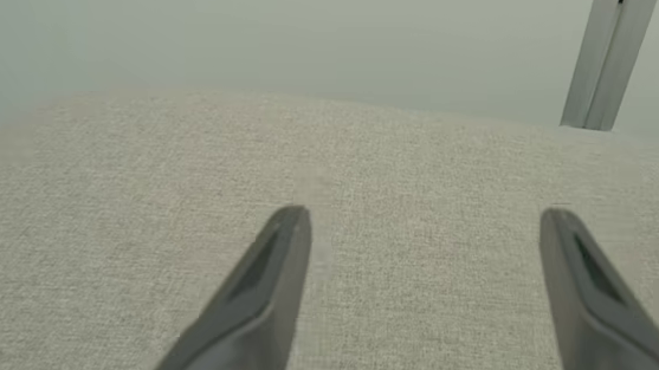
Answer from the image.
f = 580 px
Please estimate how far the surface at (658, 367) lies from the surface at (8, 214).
A straight line from the surface at (658, 367) to the surface at (8, 214) would be 33.7 cm long.
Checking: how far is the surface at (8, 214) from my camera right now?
The depth at the surface at (8, 214) is 33.0 cm.
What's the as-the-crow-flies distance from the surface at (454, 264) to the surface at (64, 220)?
The distance from the surface at (454, 264) to the surface at (64, 220) is 20.4 cm.
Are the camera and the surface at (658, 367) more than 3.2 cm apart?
Yes.
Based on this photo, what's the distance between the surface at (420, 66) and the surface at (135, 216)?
As the crow flies, the surface at (420, 66) to the surface at (135, 216) is 51.3 cm.
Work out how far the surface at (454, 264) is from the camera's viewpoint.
The range from the camera to the surface at (454, 264) is 28.7 cm.
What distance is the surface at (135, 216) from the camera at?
The camera sees the surface at (135, 216) at a depth of 32.2 cm.
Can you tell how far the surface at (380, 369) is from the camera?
In this image, the depth of the surface at (380, 369) is roughly 23.4 cm.
